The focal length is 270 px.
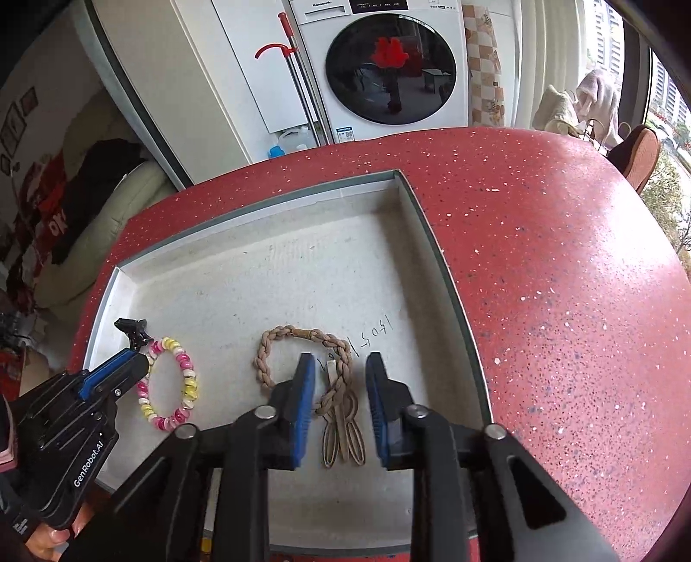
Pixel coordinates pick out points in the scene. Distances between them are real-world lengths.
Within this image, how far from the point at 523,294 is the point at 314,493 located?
16.7 centimetres

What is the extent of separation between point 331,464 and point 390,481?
31 mm

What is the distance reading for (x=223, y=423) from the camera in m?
0.137

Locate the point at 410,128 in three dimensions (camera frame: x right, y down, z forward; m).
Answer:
(0.301, -0.701, 0.929)

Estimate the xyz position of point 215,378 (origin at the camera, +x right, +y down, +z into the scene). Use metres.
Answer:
(-0.080, 0.054, 0.154)

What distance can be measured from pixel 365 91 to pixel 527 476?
1.122 meters

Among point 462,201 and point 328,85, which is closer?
point 462,201

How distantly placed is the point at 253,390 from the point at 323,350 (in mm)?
49

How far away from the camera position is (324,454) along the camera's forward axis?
0.117 meters

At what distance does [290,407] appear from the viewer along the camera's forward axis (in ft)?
0.274

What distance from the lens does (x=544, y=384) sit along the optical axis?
0.109m

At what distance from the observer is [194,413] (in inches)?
5.61

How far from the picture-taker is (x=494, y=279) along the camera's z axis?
149 millimetres

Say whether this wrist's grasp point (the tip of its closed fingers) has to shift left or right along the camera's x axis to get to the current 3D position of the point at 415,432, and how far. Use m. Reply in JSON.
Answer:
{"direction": "right", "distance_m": 0.023}

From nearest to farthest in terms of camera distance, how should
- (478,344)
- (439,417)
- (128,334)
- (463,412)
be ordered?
(439,417)
(463,412)
(478,344)
(128,334)

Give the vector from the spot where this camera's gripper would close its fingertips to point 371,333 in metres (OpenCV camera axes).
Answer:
(0.017, -0.015, 0.018)

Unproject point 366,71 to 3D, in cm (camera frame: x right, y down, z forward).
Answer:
(10.4, -83.0, 72.3)

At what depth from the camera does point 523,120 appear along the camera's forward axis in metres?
0.686

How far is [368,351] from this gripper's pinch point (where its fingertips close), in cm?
2.0

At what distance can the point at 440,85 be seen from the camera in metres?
0.739

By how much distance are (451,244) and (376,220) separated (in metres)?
0.058

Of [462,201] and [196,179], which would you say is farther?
[196,179]

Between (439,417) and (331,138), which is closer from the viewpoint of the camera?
(439,417)

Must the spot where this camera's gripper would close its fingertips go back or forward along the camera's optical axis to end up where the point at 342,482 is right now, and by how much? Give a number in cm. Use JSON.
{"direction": "back", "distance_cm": 2.1}

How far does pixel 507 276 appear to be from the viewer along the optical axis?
14.8 cm

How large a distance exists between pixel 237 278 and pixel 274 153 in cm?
97.2

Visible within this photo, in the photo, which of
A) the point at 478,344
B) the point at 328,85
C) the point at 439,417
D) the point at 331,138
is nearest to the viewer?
the point at 439,417
